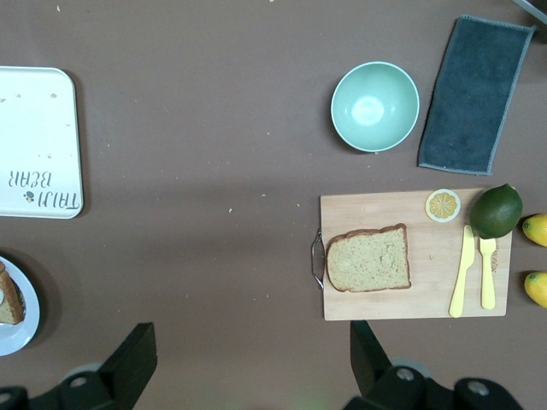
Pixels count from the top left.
Q: how far forward along the tool axis is the slice located at (367, 260) relative to the finger tips
(in cm) Leave out the unit.
A: 39.9
Q: is the slice located at (367, 260) on the gripper's right side
Return a boolean.
A: True
